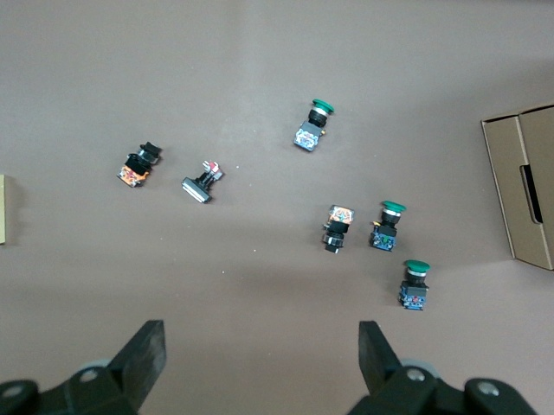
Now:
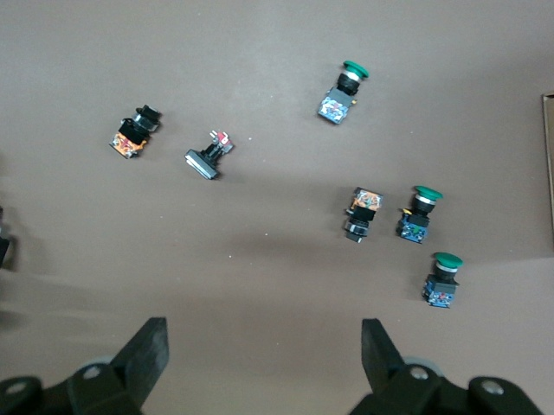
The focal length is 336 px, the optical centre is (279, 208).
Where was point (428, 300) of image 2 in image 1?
[403, 304]
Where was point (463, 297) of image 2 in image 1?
[434, 300]
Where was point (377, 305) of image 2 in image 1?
[359, 312]
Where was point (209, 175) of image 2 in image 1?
[202, 199]
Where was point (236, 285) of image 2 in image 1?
[229, 299]
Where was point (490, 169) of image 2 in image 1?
[446, 184]
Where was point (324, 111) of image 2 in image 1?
[298, 141]
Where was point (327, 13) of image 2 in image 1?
[297, 62]
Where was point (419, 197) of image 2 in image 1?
[386, 210]
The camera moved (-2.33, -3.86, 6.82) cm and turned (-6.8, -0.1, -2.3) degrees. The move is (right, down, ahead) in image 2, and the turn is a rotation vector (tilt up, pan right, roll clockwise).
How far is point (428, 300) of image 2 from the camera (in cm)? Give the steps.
In image 1: (403, 304)
Lens distortion: small
Without the rotation = (403, 304) rotated by (6.8, 0.1, 2.3) degrees = (397, 267)
Shift in y = 267 - 300 = -33 px
Pixels from centre = 267 - 208 = 59 px
Depth = (focal length · move down - pixels from centre · move ahead) / shift = (336 · (-3.86) - 59 · 6.82) / (-33) = (-1296.96 - 402.38) / (-33) = -1699.34 / (-33) = 51.5 cm
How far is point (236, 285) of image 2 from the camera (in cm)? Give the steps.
In image 1: (229, 299)
Lens distortion: small
Without the rotation = (229, 299) rotated by (6.8, 0.1, 2.3) degrees = (228, 255)
Shift in y = 255 - 285 = -30 px
Pixels from centre = 255 - 208 = 47 px
Depth = (focal length · move down - pixels from centre · move ahead) / shift = (336 · (-3.86) - 47 · 6.82) / (-30) = (-1296.96 - 320.54) / (-30) = -1617.5 / (-30) = 53.9 cm
